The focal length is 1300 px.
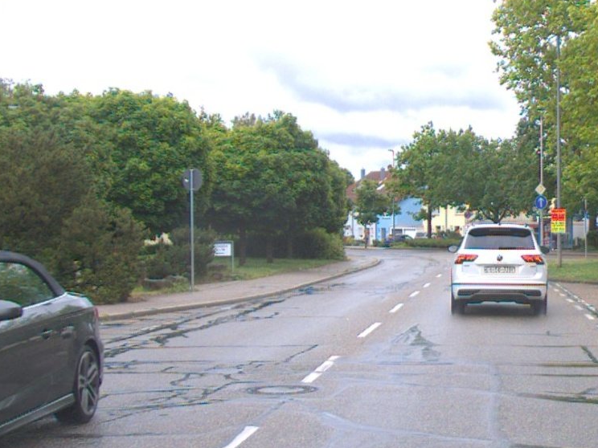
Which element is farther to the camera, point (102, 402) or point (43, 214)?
point (43, 214)

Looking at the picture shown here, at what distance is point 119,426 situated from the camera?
417 inches

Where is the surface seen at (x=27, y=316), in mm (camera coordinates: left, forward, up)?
(1929, 9706, -637)

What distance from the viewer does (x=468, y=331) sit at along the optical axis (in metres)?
19.4

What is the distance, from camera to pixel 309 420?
10671 millimetres

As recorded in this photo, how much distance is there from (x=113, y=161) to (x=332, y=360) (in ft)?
65.4

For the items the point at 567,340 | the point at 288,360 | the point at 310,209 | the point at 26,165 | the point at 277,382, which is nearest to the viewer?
the point at 277,382

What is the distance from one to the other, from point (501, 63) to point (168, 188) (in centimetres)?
1714

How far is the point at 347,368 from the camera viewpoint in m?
14.5

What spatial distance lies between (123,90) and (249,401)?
34814 millimetres

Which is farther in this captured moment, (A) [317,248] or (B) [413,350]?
(A) [317,248]

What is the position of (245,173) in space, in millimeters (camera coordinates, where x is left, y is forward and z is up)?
(1974, 49816, 1851)

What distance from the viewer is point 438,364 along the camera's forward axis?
49.3 ft

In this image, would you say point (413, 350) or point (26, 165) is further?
point (26, 165)

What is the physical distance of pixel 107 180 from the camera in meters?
34.1

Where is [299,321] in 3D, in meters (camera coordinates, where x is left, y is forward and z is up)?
(-0.02, 22.74, -1.61)

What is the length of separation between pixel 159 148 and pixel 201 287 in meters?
8.81

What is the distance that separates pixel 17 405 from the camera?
9.33 meters

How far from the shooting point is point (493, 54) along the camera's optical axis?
177 ft

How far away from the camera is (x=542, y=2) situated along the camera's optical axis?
48708 mm

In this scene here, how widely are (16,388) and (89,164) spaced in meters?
20.7

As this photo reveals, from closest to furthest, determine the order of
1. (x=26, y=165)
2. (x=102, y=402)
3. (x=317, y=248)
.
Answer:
(x=102, y=402), (x=26, y=165), (x=317, y=248)

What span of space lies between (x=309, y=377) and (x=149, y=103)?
102ft
